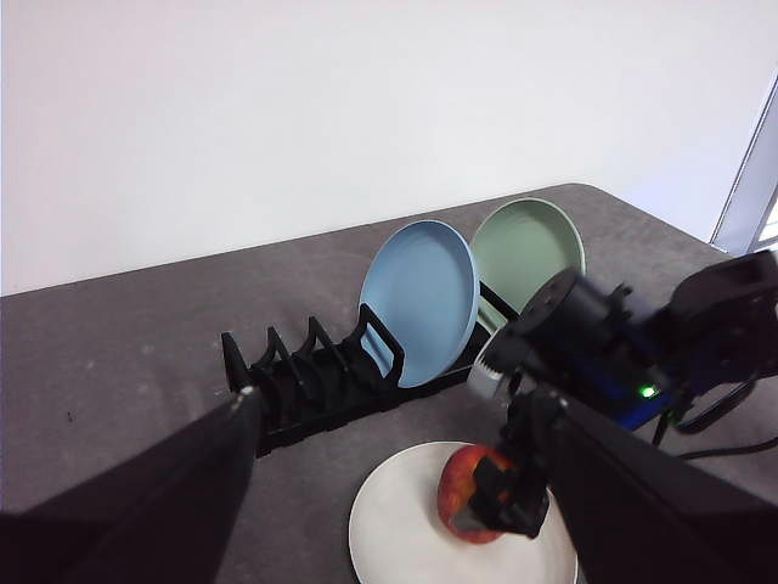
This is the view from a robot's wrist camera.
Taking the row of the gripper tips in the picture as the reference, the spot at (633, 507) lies below it.
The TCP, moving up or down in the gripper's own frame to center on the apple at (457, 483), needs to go 10.0 in down.
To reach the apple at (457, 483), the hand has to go right.
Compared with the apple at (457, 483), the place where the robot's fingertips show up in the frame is higher.
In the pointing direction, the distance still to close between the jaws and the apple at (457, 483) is 11.0 in.
